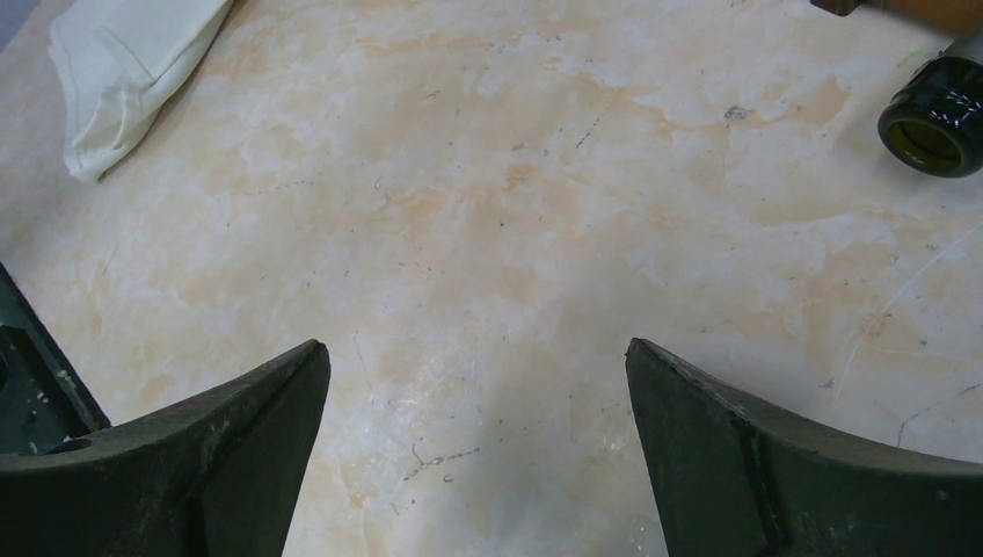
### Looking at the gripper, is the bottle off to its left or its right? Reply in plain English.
Right, that's it.

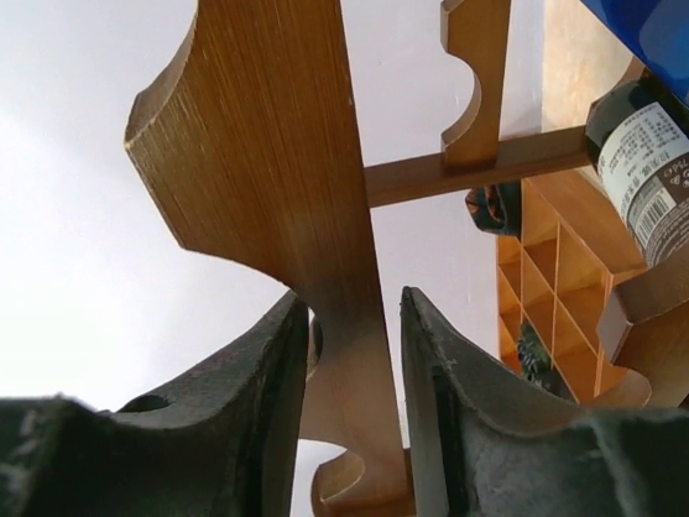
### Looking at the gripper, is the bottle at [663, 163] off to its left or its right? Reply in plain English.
Right, that's it.

